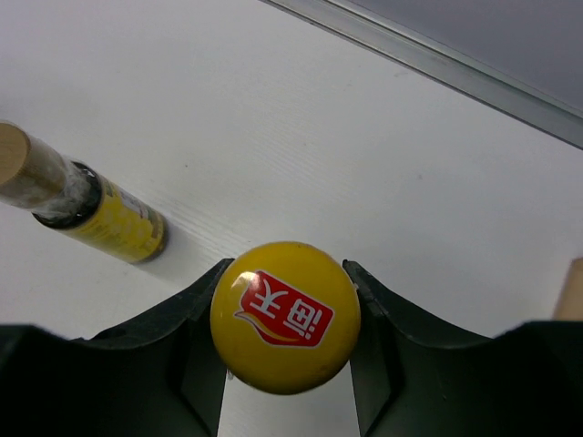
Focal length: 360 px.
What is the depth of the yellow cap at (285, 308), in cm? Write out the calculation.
True size ≈ 3.6 cm
Endpoints: (285, 242), (285, 393)
Size in pixels = 393 - 242 = 151 px
Depth = focal length * true size / size in pixels = 360 * 3.6 / 151 = 8.6 cm
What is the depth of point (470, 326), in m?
0.265
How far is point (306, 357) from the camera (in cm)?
8.3
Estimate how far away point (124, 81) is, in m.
0.315
